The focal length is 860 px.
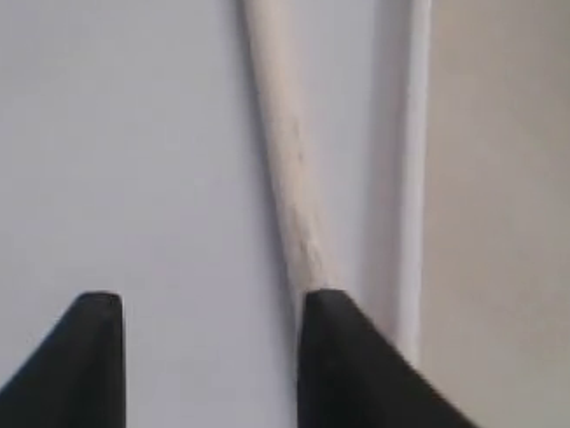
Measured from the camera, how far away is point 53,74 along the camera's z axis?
33.0 centimetres

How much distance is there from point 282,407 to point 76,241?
3.74 inches

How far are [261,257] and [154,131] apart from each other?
0.063m

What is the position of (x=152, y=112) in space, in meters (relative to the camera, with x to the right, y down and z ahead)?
(-0.050, -0.038, 0.322)

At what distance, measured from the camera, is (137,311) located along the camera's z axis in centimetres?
31.1

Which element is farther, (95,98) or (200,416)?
(95,98)

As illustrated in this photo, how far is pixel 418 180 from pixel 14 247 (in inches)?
5.93

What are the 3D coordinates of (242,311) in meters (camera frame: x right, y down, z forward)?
(-0.015, 0.034, 0.306)

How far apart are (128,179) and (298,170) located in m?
0.064

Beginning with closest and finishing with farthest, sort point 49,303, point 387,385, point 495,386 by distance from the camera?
point 387,385 → point 495,386 → point 49,303

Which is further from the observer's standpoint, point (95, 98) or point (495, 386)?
point (95, 98)

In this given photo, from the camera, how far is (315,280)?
0.304 metres

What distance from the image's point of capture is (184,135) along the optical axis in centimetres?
31.9

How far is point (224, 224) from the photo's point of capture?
312 mm

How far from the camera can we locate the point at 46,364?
9.4 cm

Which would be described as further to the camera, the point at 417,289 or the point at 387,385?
the point at 417,289

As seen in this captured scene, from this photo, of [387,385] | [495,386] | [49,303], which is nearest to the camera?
[387,385]

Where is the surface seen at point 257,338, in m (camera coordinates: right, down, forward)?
(-0.010, 0.042, 0.304)

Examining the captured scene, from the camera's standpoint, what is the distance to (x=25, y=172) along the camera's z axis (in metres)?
0.325

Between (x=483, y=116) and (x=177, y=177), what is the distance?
0.111 meters

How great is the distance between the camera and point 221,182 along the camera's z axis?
0.315 m

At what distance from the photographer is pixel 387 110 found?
1.021 feet

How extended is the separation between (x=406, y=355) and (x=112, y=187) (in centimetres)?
12.0
